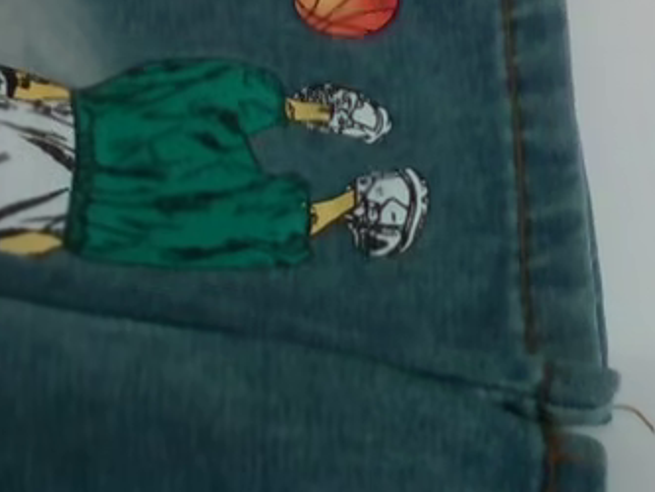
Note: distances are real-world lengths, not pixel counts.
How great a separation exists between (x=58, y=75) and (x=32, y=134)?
0.058ft

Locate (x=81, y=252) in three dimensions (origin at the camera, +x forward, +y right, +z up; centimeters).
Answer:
(27.8, -5.6, -0.2)

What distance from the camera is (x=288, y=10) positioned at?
1.021 feet

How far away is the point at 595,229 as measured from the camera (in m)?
0.289

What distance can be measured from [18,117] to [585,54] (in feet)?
0.470

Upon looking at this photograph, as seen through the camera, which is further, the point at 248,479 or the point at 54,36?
the point at 54,36

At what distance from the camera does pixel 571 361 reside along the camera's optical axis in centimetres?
26.5

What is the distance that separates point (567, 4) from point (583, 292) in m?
0.086

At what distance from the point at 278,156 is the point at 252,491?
8.5 centimetres

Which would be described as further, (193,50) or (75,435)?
(193,50)

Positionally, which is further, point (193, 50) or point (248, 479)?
point (193, 50)

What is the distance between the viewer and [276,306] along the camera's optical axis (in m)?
0.271

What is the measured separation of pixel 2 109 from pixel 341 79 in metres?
0.082

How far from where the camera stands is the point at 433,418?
0.835ft

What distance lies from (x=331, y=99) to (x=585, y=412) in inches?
3.96

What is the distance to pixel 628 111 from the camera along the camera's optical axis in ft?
0.997

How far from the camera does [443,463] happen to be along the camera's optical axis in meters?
0.252

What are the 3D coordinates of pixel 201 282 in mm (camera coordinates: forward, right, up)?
(273, -29, -8)

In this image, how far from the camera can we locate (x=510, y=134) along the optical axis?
29.6 cm

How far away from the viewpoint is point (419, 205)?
0.940 ft

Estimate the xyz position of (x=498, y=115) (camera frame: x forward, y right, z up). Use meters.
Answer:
(0.298, 0.043, 0.033)
